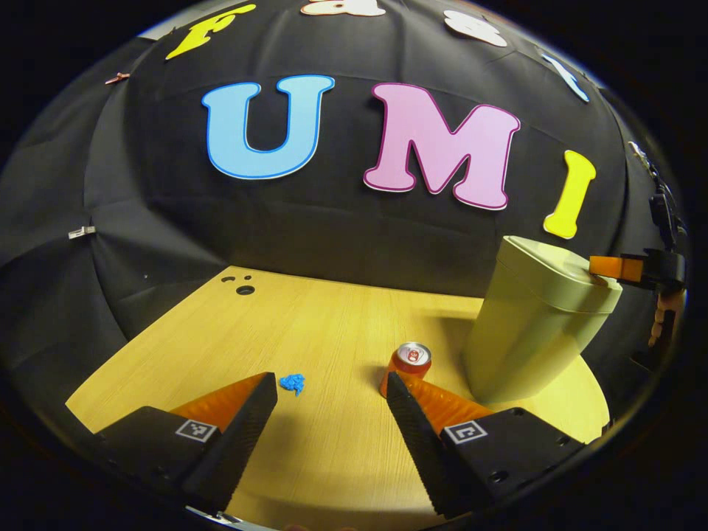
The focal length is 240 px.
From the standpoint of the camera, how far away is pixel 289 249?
2.127 ft

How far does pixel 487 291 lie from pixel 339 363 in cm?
33.1

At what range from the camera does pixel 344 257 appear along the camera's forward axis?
646 millimetres

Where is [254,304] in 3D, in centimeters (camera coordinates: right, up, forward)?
(-25.6, -11.5, 56.1)

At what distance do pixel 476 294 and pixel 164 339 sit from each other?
2.790ft

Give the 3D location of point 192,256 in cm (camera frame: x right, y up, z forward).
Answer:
(-53.4, 4.0, 65.2)

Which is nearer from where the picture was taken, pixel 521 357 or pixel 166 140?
pixel 521 357

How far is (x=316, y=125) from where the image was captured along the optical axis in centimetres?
44.3

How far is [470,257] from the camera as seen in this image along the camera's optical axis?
0.598 metres

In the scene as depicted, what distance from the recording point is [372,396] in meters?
0.349

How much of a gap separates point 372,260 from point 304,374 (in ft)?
1.250

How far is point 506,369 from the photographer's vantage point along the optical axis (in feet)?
0.953

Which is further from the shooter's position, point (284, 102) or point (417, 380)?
point (284, 102)

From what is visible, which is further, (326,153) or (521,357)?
(326,153)

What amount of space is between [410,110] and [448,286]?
21.41 inches

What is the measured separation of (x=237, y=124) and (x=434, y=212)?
21.50 inches

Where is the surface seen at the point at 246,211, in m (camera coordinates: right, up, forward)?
(-0.287, 0.170, 0.578)

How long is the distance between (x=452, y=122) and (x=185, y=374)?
80.4 centimetres

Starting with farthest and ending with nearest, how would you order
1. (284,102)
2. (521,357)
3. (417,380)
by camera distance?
(284,102) → (521,357) → (417,380)

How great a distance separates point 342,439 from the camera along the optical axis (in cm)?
25.8

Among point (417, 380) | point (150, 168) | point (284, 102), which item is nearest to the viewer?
point (417, 380)

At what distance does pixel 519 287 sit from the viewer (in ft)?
0.961

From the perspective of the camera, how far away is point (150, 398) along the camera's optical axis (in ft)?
0.728
